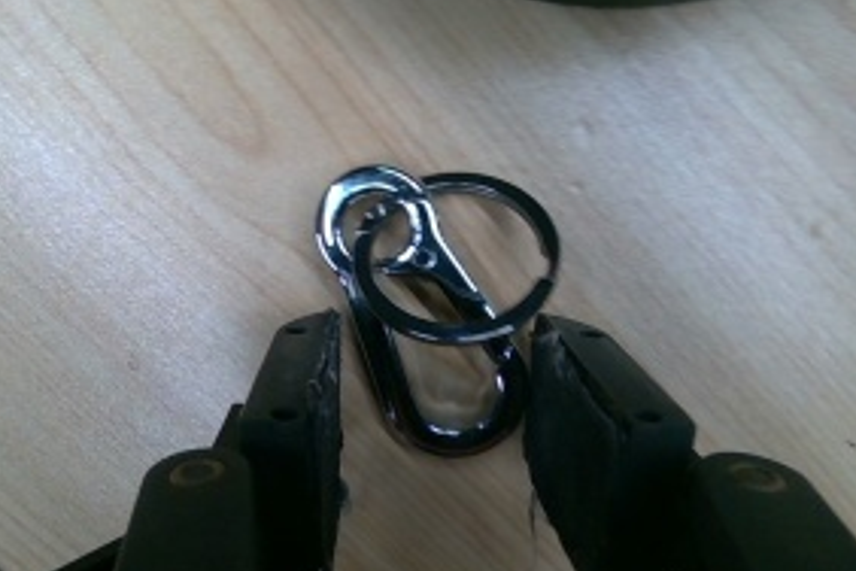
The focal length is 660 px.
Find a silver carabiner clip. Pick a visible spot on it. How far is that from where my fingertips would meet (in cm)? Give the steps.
Where the fingertips would meet: at (433, 384), depth ≈ 11.2 cm
Silver carabiner clip: at (423, 259), depth ≈ 10.5 cm
Ahead = object depth − fingertip depth = 10.5 − 11.2 = -0.7 cm
Right of the fingertips ≈ -0.2 cm
Down from the fingertips ≈ -2.0 cm
Straight-line distance = √(ahead² + right² + down²) = √((-0.7)² + (-0.2)² + (-2.0)²) = 2.1 cm
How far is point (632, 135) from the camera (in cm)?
10.4
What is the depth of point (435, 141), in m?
0.104
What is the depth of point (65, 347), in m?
0.109
